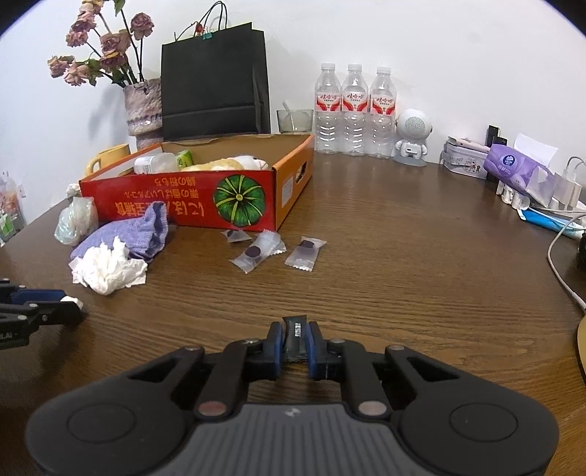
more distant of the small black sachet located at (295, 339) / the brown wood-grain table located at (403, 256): the brown wood-grain table
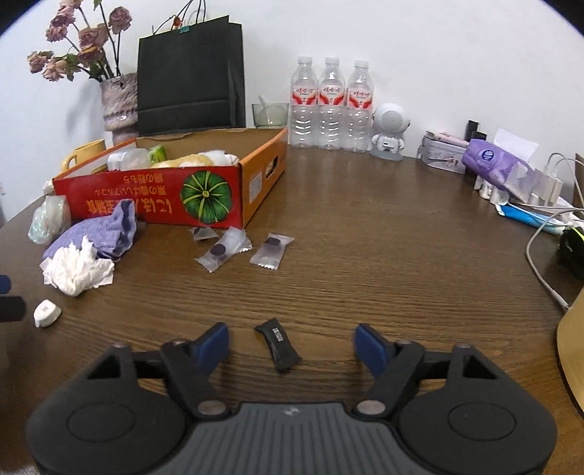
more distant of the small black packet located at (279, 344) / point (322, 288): point (322, 288)
